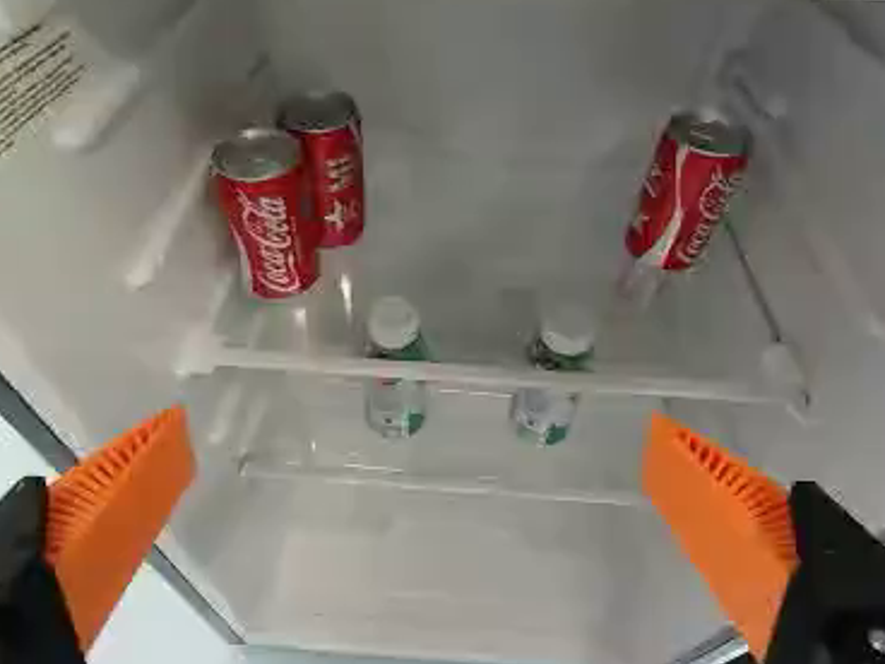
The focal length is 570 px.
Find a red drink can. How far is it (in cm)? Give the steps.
Pixel: (693, 179)
Endpoints: (661, 268), (715, 116)
Span in the image = √((715 - 661)² + (268 - 116)²) = 161 px
Physical span ≈ 11.0 cm
Distance from the camera = focal length × physical span / span in the image = 570 × 11.0 / 161 = 38.9 cm
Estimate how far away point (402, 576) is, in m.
0.627
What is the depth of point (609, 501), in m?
0.487
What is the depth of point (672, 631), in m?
0.516
